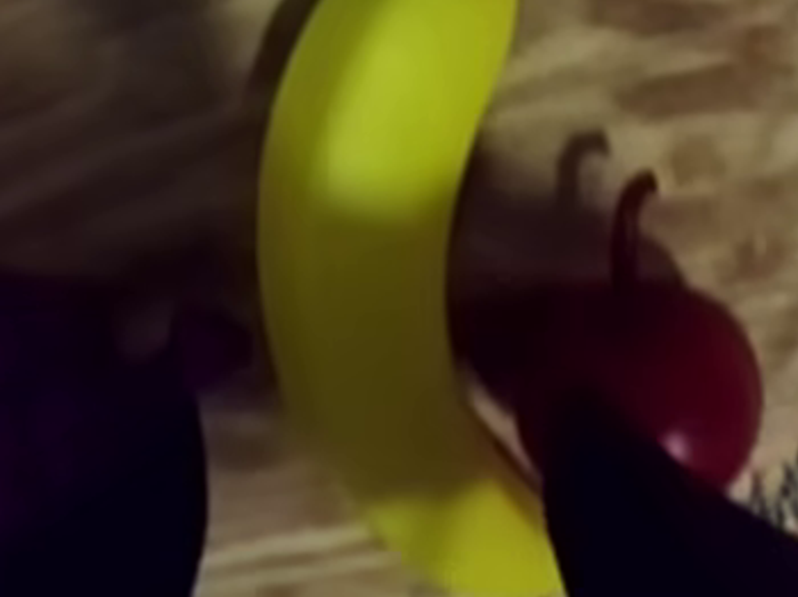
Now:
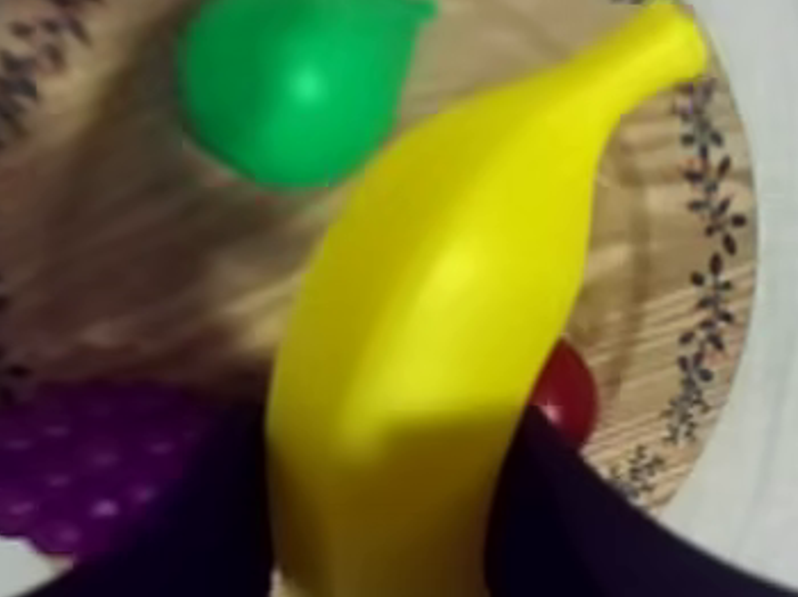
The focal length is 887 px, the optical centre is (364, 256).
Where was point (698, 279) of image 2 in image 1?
out of view
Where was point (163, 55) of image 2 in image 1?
out of view
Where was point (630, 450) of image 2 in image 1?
[788, 451]
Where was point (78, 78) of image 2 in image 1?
out of view
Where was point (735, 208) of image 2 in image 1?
out of view
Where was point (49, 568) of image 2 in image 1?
out of view
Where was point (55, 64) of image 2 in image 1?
out of view
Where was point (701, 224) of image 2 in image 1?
out of view
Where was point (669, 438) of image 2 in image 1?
out of view
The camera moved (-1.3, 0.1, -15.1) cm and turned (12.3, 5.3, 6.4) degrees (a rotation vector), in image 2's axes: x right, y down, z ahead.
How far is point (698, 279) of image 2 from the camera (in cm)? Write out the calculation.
In image 1: out of view, so can't triangulate
Estimated depth ≈ 34.3 cm
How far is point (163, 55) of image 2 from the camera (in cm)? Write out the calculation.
In image 1: out of view, so can't triangulate
Estimated depth ≈ 29.2 cm
